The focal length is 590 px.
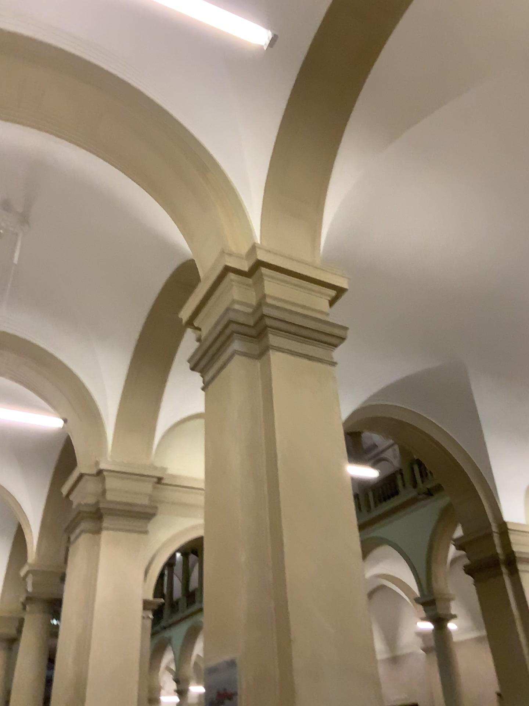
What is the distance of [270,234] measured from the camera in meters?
4.69

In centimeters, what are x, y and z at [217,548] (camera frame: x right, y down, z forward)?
(-28, 115, 343)

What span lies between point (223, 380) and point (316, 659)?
180 centimetres

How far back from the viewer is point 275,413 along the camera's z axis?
3.74 metres

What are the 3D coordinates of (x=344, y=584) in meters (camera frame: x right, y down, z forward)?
(0.44, 1.29, 3.27)

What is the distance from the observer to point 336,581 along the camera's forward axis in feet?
10.7

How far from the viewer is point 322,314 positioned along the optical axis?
14.4ft

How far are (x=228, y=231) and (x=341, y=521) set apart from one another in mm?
2491

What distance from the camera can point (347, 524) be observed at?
3465 mm

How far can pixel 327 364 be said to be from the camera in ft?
13.6

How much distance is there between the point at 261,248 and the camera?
183 inches

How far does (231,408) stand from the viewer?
12.6 feet

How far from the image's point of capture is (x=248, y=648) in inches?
120

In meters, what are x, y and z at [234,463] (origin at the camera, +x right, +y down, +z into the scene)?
(-0.19, 0.68, 3.59)
